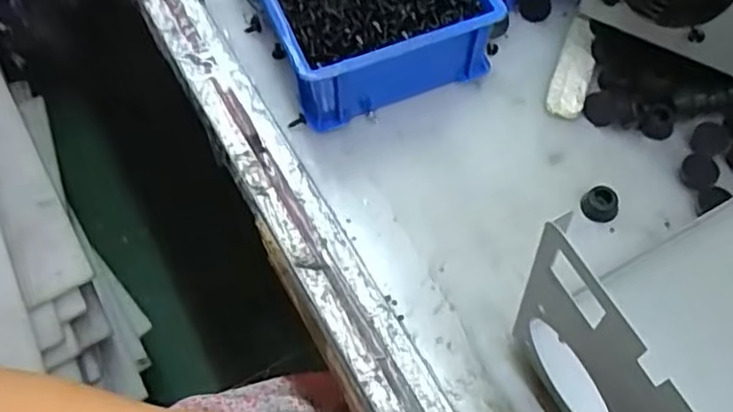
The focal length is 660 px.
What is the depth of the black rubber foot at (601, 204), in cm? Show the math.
Opposite edges: (579, 204), (618, 204)
Actual span ≈ 2.6 cm
Apparent span = 618 - 579 = 39 px
Distance = focal length × actual span / apparent span = 660 × 2.6 / 39 = 44.0 cm
